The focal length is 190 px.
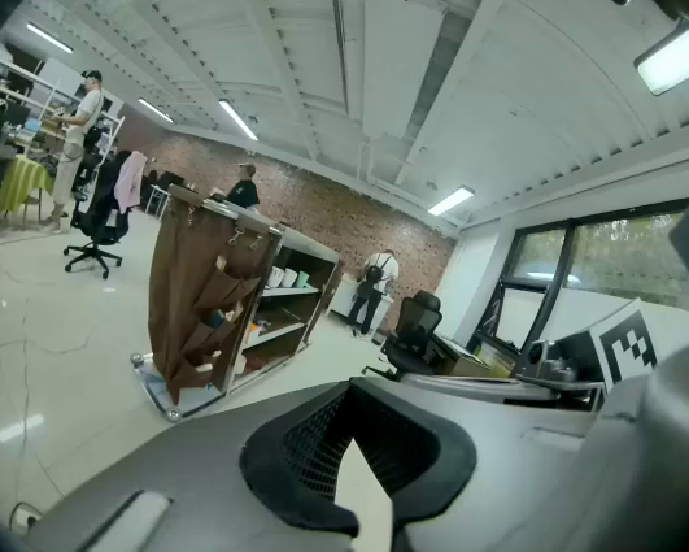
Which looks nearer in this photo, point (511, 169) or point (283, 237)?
point (283, 237)

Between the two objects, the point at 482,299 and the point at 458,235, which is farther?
the point at 458,235

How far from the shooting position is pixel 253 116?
2503 millimetres

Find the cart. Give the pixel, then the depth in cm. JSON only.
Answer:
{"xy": [203, 316], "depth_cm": 56.4}

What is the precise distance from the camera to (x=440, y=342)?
6.292 ft

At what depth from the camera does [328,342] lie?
7.685 feet

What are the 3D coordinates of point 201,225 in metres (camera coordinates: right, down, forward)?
(-0.405, -0.143, 0.473)

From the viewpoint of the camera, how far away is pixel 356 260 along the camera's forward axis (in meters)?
3.649

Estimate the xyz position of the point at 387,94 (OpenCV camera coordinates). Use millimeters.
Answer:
(378, -1576, 1312)

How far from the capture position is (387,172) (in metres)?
3.156

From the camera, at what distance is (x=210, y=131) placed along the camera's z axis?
353.7 centimetres

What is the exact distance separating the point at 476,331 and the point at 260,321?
2.776 meters

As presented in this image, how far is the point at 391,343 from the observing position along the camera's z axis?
2020 mm

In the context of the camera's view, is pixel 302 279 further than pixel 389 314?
No

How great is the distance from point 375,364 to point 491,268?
2119 millimetres

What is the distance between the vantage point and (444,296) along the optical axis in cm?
327.3

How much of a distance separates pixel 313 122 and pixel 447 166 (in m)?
2.165

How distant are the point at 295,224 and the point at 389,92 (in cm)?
278.4
